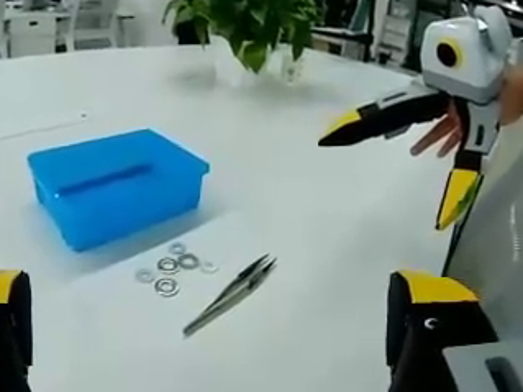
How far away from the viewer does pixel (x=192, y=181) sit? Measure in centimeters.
35.8cm.
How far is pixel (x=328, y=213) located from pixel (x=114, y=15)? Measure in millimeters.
2921mm.
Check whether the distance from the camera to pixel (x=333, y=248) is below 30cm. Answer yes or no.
No.
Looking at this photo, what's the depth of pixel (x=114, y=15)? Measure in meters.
2.494m.
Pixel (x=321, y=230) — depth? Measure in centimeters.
39.1cm.
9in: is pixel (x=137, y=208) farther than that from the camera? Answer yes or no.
Yes.
